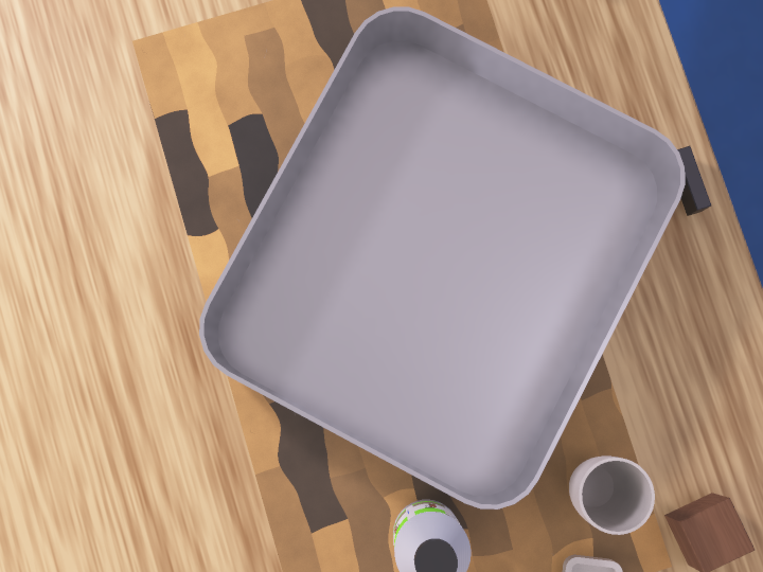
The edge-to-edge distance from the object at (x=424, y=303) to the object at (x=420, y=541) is 0.5 inches.
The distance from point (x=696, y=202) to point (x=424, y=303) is 9.7 inches.
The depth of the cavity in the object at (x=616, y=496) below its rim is 3.3 inches.
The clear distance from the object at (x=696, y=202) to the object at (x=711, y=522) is 9.4 inches.
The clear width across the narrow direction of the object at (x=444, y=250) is 11.4 inches.
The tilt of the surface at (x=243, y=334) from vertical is 90°.
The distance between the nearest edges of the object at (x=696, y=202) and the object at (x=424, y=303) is 0.5 inches.
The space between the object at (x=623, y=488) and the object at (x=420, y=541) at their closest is 3.5 inches.
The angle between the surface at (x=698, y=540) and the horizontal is 0°.
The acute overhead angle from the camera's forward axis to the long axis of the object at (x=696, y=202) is 17°.
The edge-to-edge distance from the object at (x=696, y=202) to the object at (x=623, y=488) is 8.7 inches.
